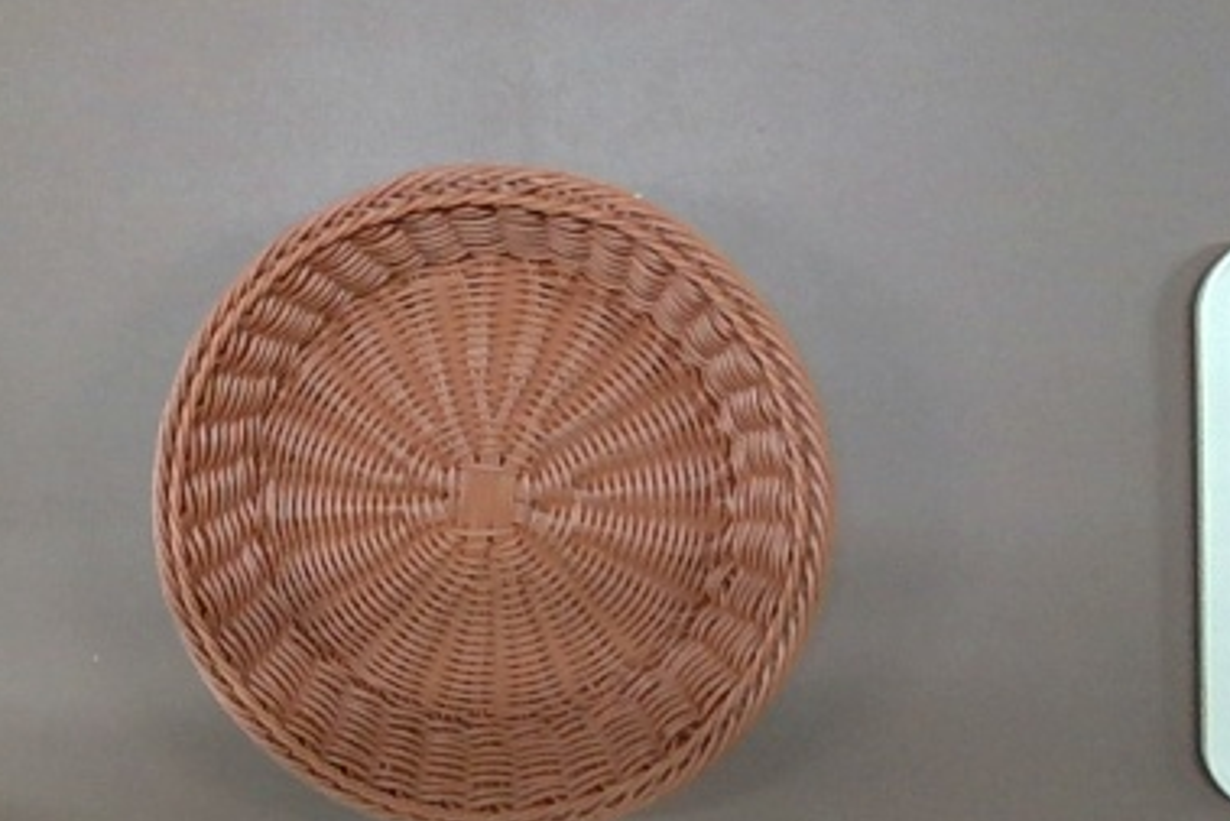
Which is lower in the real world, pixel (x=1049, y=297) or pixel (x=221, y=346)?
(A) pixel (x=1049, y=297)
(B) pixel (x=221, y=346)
(A) pixel (x=1049, y=297)
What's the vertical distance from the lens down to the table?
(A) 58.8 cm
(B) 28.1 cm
(A) 58.8 cm
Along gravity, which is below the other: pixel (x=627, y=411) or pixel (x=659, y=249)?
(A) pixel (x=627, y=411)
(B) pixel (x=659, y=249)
(A) pixel (x=627, y=411)
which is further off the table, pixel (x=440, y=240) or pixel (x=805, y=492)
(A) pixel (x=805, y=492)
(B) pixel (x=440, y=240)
(A) pixel (x=805, y=492)
